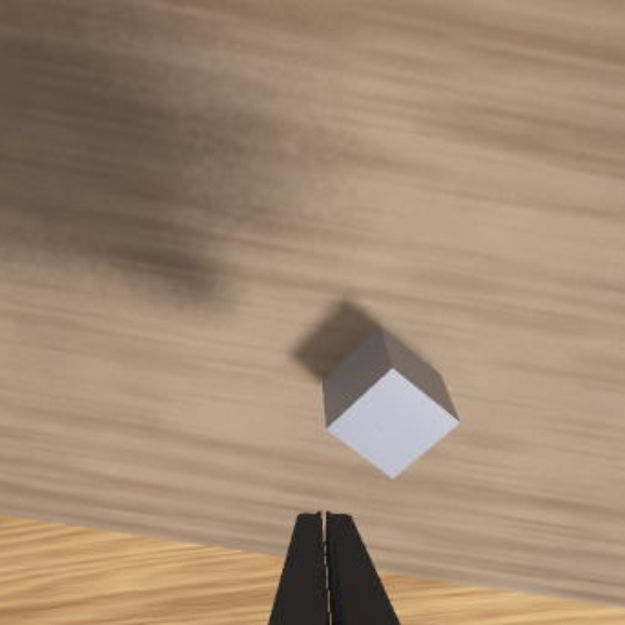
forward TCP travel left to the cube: 38 millimeters
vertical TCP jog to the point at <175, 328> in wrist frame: 11 millimeters up
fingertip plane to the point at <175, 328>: 64 millimeters
